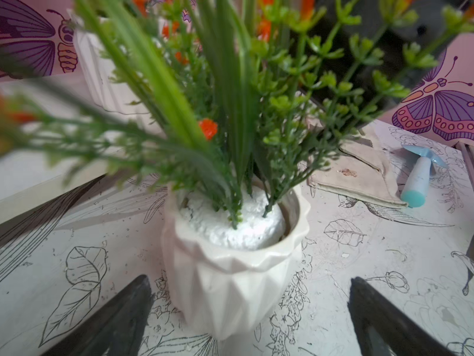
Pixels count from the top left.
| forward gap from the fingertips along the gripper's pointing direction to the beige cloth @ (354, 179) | 20.0 cm |
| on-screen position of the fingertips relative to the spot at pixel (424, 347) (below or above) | above |
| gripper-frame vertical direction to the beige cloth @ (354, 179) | down |
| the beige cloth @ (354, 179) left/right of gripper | right |
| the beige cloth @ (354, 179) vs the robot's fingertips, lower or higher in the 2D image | higher |
